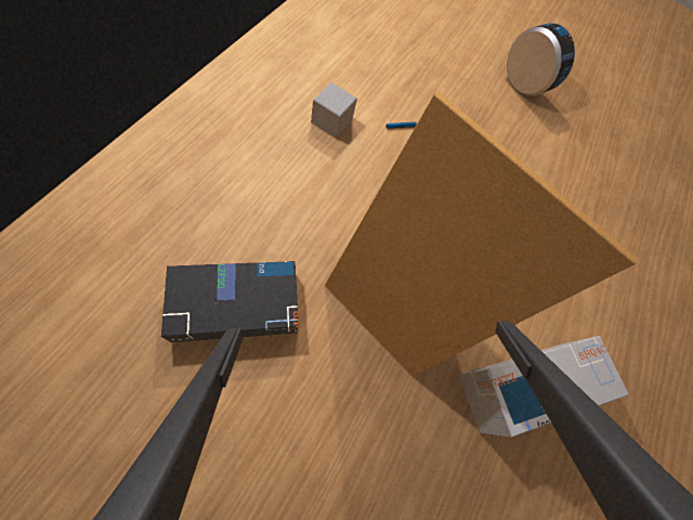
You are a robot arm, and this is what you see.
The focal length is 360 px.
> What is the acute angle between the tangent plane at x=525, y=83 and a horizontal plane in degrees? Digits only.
90
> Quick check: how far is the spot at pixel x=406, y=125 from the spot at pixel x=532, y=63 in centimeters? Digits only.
20.2
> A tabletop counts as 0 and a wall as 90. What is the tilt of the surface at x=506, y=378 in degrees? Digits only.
0
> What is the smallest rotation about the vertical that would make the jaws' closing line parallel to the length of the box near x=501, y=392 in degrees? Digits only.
14
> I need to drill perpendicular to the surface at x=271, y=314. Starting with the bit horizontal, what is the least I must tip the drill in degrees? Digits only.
90
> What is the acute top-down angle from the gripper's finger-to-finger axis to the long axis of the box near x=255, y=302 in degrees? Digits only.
4
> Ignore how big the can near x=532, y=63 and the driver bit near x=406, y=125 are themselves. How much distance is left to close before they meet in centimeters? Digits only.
18.2
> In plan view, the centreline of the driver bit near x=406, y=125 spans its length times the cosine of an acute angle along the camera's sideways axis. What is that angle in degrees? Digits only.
12
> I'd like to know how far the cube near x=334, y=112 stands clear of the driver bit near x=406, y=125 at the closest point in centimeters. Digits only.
4.4
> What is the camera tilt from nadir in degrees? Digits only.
24
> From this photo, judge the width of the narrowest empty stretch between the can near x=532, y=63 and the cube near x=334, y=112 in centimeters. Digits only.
25.9
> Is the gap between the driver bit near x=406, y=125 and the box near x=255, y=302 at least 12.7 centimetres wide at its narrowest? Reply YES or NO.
YES
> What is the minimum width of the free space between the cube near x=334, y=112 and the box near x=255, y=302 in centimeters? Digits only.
18.3
